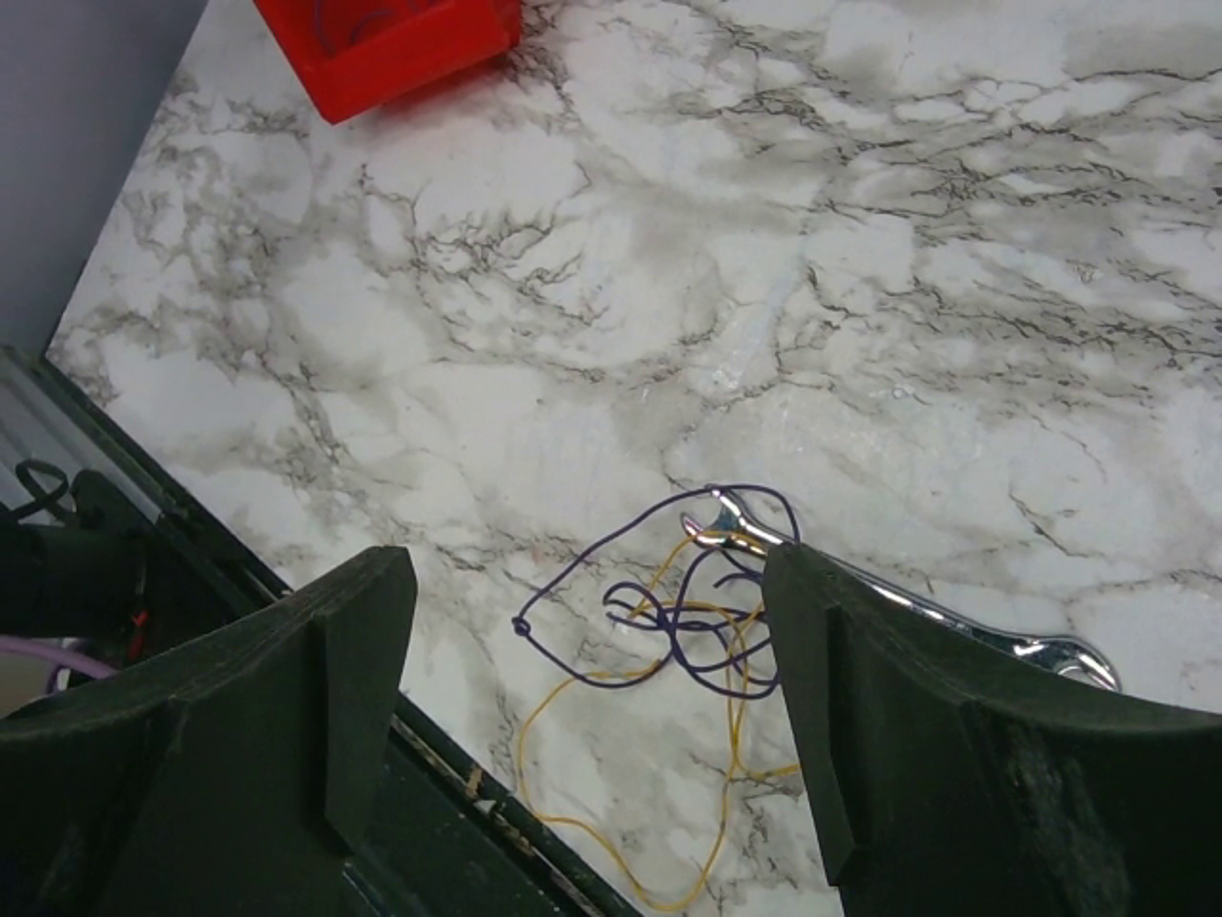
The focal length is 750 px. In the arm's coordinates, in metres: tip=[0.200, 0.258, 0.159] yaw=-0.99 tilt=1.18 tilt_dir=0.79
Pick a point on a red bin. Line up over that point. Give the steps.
Red bin: pixel (358, 52)
Where the gripper would land: (784, 603)
Error right in the image ≈ -0.182 m
Error up in the image ≈ 0.280 m
Image right, in the arm's axes = (cos(yaw), sin(yaw)) = (cos(-0.99), sin(-0.99)) = (0.549, -0.836)
Image up, in the arm's axes = (-sin(yaw), cos(yaw)) = (0.836, 0.549)
Move = error right × image right + error up × image up = -0.182 × (0.549, -0.836) + 0.280 × (0.836, 0.549) = (0.134, 0.306) m
Target = tip + move = (0.200, 0.258) + (0.134, 0.306) = (0.334, 0.564) m
Length of the move = √(0.134² + 0.306²) = 0.334 m
Lined up to begin with (within 0.02 m)? 0.334 ≥ 0.02, so no
